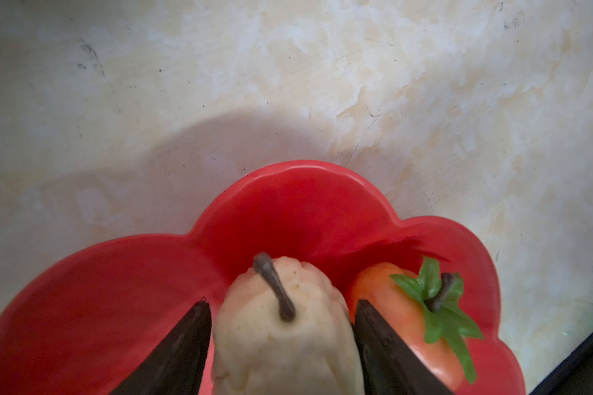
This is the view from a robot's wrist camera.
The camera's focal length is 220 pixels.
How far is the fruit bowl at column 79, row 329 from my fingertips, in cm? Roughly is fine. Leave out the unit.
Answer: 7
